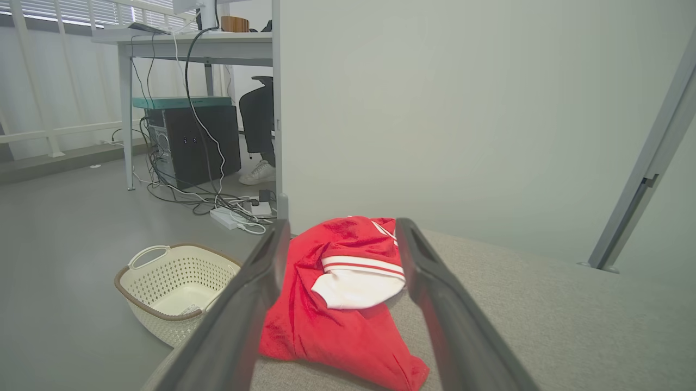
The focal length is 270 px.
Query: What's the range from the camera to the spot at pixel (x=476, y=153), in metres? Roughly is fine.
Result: 0.72
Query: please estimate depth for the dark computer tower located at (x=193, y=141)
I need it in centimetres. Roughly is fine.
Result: 158
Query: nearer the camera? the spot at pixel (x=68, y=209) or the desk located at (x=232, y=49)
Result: desk located at (x=232, y=49)
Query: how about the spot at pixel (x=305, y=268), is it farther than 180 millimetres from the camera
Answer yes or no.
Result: Yes
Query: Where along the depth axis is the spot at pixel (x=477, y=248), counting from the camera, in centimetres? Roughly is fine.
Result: 49
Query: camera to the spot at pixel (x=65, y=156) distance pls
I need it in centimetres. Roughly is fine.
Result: 180
